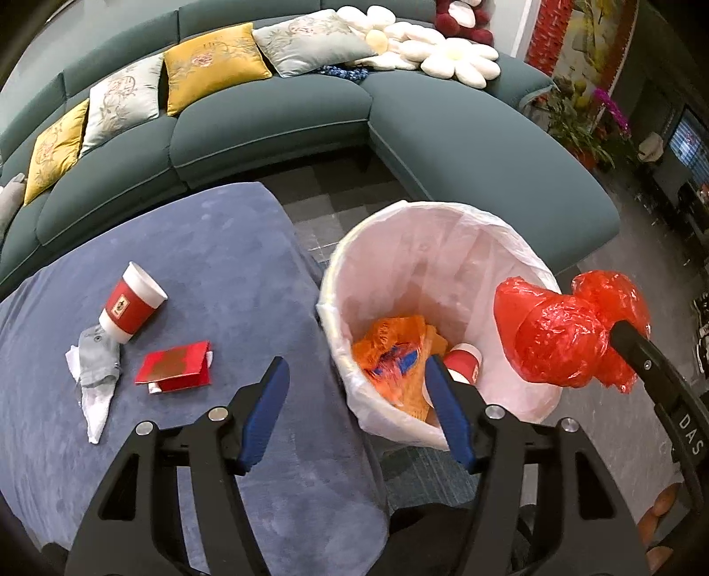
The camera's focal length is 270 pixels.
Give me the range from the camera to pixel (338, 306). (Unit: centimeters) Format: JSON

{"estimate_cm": 20.3}

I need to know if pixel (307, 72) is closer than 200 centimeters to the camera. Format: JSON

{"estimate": true}

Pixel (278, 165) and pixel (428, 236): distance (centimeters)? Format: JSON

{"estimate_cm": 102.1}

